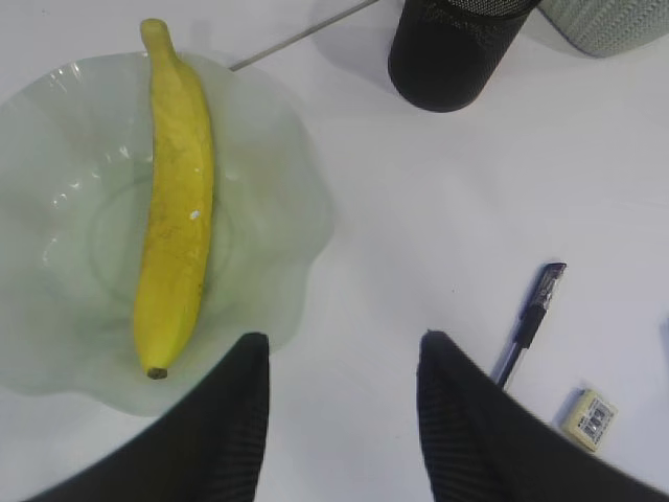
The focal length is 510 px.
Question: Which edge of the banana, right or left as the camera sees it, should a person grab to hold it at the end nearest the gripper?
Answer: right

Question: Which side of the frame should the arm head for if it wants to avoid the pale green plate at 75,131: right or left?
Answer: right

